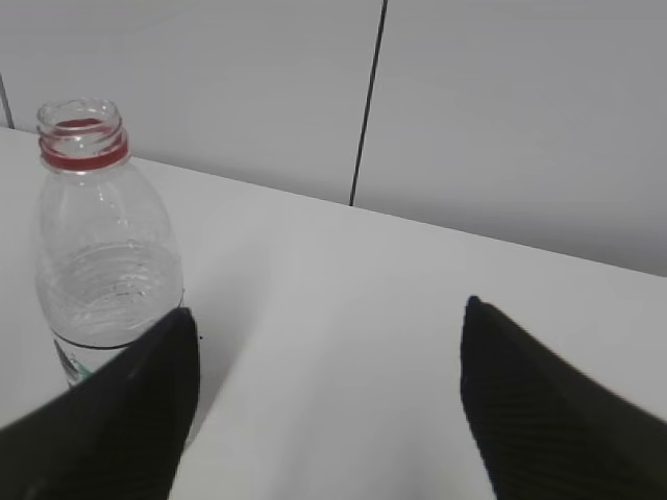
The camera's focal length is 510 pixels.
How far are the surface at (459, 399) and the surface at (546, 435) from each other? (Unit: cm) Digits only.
30.9
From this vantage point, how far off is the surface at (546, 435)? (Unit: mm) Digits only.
80
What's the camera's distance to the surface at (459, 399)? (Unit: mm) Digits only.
370
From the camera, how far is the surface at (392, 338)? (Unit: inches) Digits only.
16.2
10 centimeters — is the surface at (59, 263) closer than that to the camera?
Nope.
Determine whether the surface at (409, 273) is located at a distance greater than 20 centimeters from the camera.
Yep.
